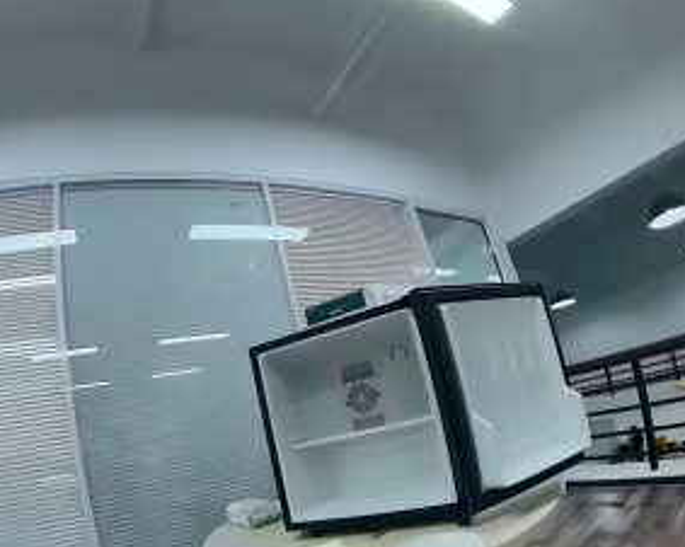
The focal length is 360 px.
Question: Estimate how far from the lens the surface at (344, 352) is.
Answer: 1028 millimetres

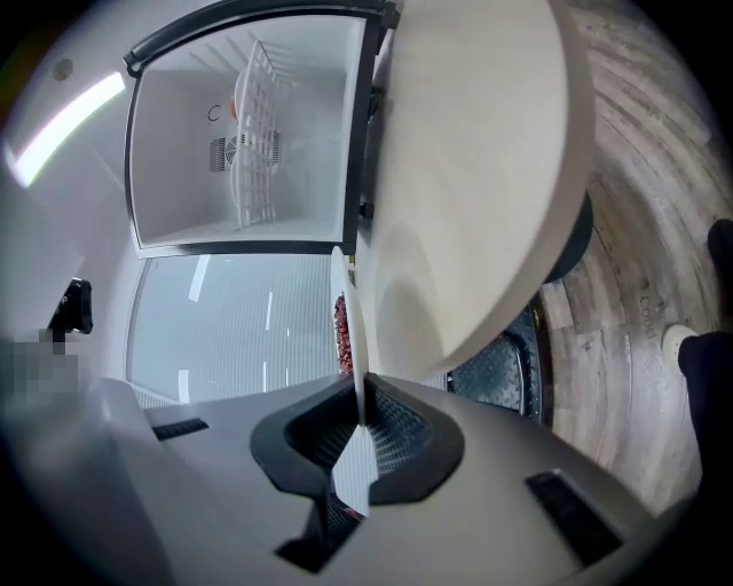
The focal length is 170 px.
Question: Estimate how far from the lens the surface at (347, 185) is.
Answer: 221 millimetres

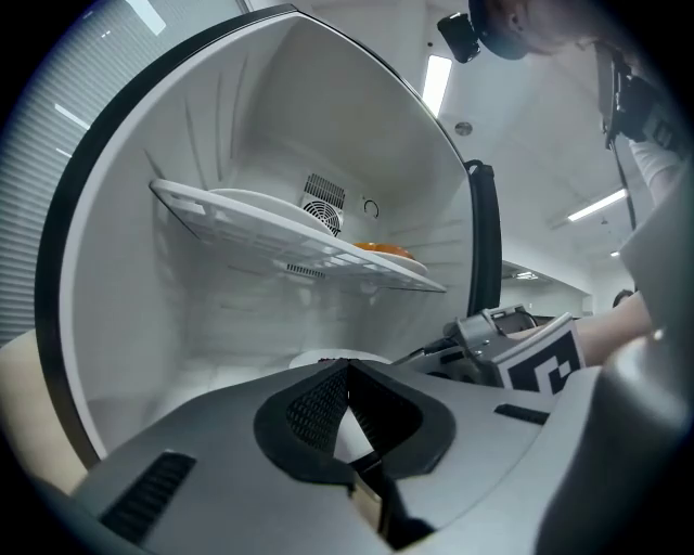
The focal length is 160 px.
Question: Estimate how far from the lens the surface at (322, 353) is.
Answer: 292 millimetres

